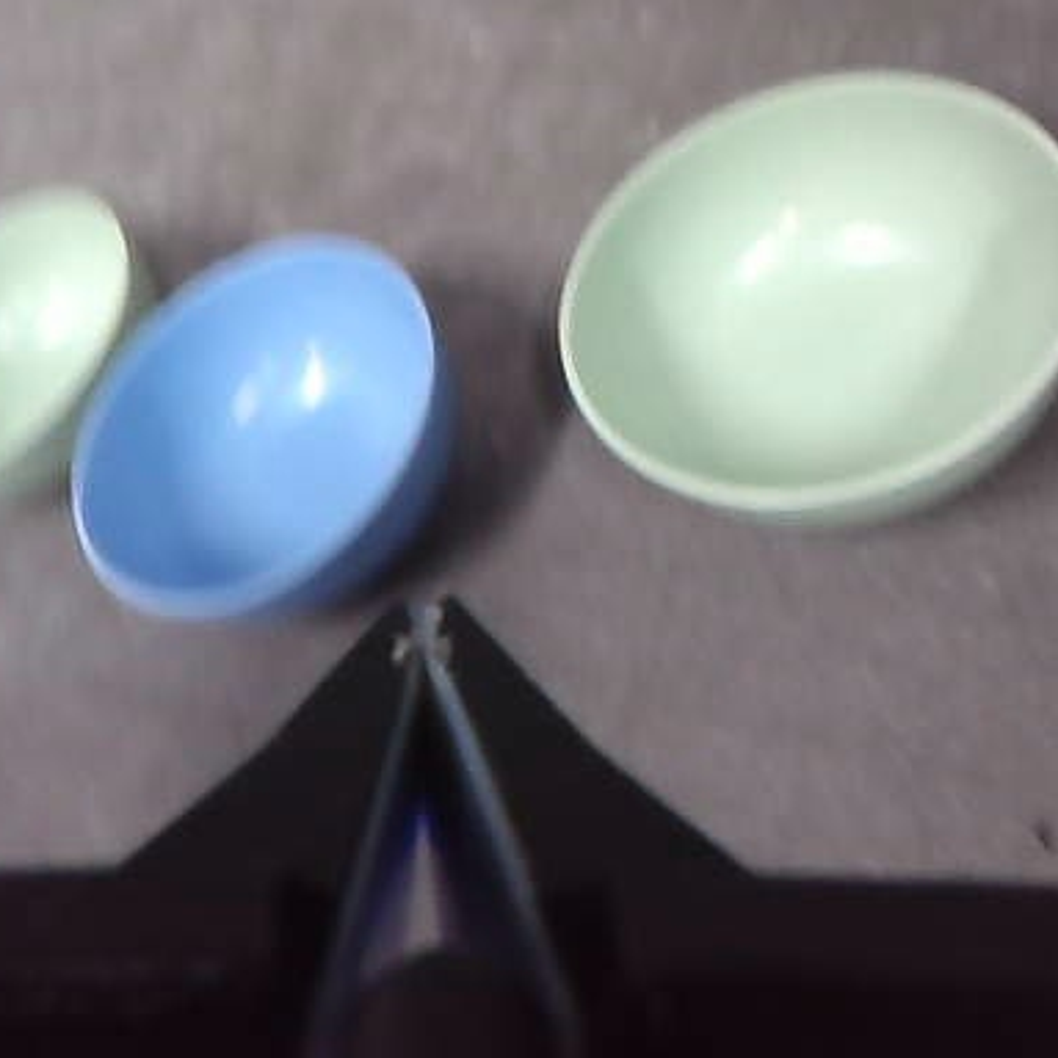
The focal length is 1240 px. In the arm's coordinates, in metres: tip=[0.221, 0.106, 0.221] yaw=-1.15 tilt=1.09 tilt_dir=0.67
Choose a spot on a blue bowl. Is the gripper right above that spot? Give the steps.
Blue bowl: at (266, 437)
Spot straight below the gripper: (796, 1026)
Error right in the picture ≈ -0.155 m
Error up in the picture ≈ 0.203 m
Picture right, in the arm's axes = (cos(yaw), sin(yaw)) = (cos(-1.15), sin(-1.15)) = (0.408, -0.913)
Picture up, in the arm's axes = (-sin(yaw), cos(yaw)) = (0.913, 0.408)
Move = error right * picture right + error up * picture up = -0.155 * (0.408, -0.913) + 0.203 * (0.913, 0.408) = (0.122, 0.224) m
Goal = tip + move = (0.221, 0.106) + (0.122, 0.224) = (0.343, 0.330) m
Distance to move = sqrt(0.122^2 + 0.224^2) = 0.255 m
Lined up (within 0.02 m)? 0.255 >= 0.02, so no
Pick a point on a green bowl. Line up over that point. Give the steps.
Green bowl: at (830, 296)
Spot straight below the gripper: (796, 1026)
Error right in the picture ≈ 0.047 m
Error up in the picture ≈ 0.195 m
Picture right, in the arm's axes = (cos(yaw), sin(yaw)) = (cos(-1.15), sin(-1.15)) = (0.408, -0.913)
Picture up, in the arm's axes = (-sin(yaw), cos(yaw)) = (0.913, 0.408)
Move = error right * picture right + error up * picture up = 0.047 * (0.408, -0.913) + 0.195 * (0.913, 0.408) = (0.197, 0.037) m
Goal = tip + move = (0.221, 0.106) + (0.197, 0.037) = (0.418, 0.143) m
Distance to move = sqrt(0.197^2 + 0.037^2) = 0.200 m
Lined up to begin with (within 0.02 m)? 0.200 >= 0.02, so no
